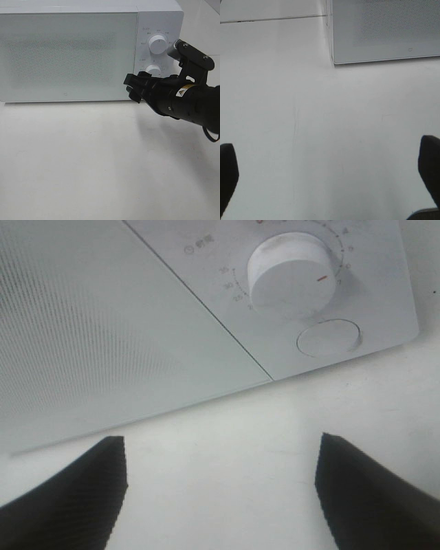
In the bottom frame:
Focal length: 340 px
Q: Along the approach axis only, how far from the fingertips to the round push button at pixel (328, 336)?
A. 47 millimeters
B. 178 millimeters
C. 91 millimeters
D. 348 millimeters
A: C
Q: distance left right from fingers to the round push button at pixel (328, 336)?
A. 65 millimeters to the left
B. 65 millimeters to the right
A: B
